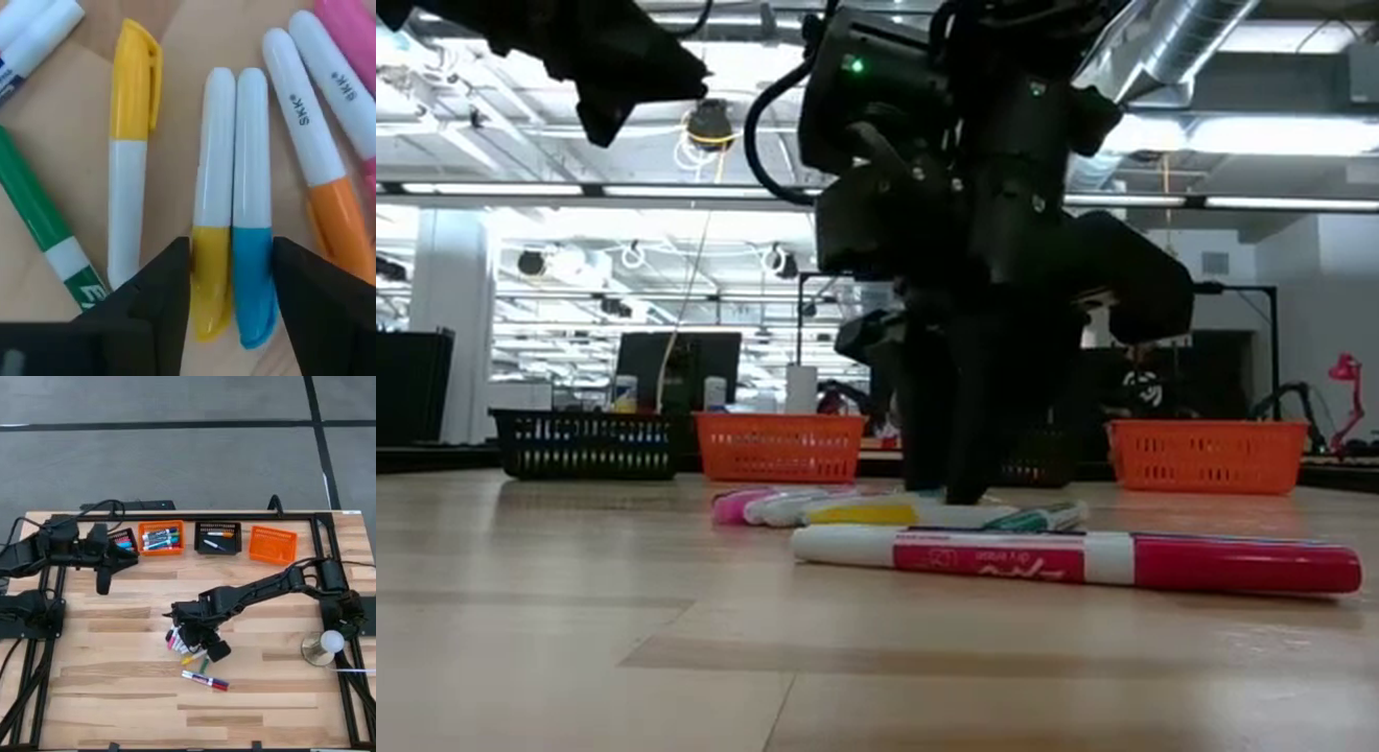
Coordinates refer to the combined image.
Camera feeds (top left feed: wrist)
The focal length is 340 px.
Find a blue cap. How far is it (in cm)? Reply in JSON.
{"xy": [252, 298], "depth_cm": 10.1}
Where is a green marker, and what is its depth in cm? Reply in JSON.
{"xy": [35, 218], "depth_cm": 11.2}
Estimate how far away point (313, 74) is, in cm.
10.8
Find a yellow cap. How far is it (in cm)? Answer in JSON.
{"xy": [211, 287], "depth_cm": 10.4}
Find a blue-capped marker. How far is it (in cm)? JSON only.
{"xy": [252, 188], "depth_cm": 10.3}
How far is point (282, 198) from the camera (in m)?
0.114
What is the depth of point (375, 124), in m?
0.103
